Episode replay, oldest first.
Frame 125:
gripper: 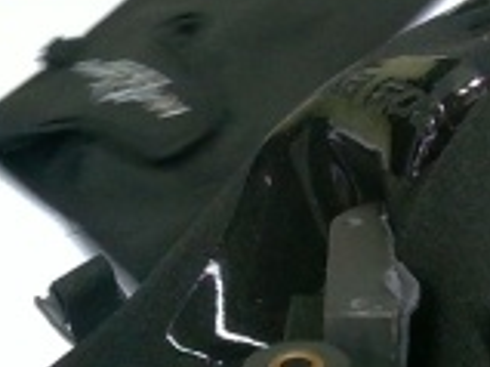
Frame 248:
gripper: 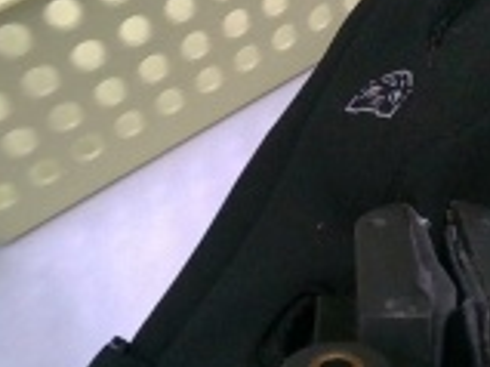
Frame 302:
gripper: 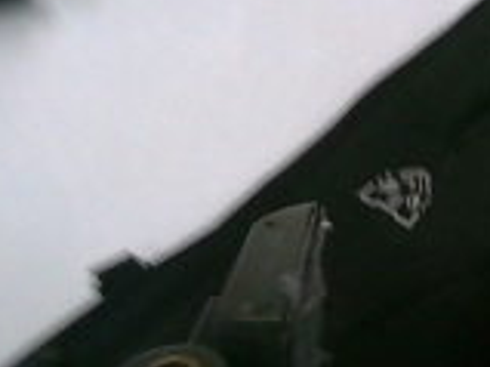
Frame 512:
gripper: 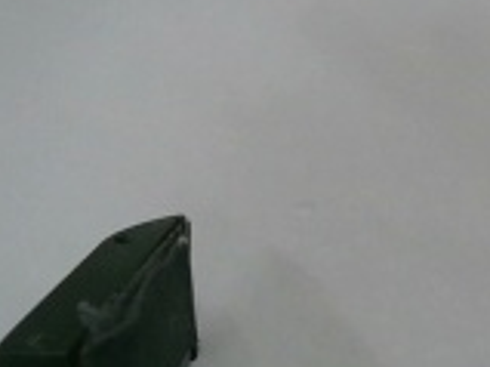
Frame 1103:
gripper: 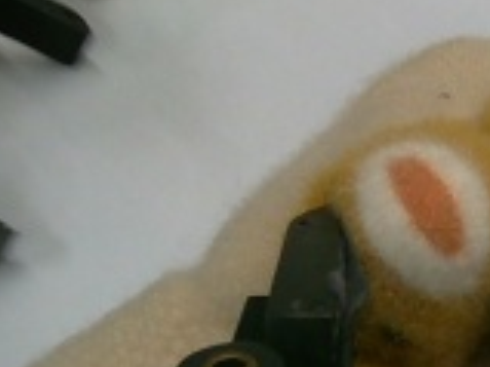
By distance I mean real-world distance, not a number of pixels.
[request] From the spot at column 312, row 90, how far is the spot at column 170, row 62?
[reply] About 6.2 centimetres
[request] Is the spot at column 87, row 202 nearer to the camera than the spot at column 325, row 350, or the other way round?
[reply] The spot at column 325, row 350
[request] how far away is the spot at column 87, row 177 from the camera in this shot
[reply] About 25.5 centimetres
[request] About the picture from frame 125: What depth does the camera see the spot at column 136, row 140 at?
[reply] About 20.1 centimetres
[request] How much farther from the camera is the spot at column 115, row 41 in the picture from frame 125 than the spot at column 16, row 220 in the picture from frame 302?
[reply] 4.4 centimetres
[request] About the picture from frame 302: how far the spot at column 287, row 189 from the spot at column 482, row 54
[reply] About 6.8 centimetres
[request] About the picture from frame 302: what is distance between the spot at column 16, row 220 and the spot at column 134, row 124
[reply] About 4.0 centimetres
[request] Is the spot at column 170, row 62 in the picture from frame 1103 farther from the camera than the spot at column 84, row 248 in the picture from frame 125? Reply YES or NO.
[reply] YES
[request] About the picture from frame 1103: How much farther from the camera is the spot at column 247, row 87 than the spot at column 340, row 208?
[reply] About 16.8 centimetres
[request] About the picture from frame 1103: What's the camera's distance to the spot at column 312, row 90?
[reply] About 25.6 centimetres
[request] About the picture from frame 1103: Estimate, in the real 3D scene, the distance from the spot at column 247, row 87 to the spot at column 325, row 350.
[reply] About 20.1 centimetres
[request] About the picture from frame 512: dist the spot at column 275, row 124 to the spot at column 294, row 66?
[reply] About 1.5 centimetres
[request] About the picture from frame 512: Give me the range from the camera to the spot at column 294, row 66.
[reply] About 13.7 centimetres
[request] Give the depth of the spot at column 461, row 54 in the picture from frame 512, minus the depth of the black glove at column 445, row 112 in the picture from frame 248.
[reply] 3.3 centimetres
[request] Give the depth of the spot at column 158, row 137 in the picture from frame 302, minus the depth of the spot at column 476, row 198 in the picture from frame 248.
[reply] 10.0 centimetres
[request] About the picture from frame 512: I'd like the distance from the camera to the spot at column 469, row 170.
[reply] About 11.8 centimetres
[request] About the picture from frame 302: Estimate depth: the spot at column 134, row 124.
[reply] About 20.0 centimetres
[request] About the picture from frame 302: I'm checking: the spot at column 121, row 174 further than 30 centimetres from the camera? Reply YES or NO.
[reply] NO
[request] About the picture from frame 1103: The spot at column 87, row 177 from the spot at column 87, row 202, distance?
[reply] About 1.1 centimetres
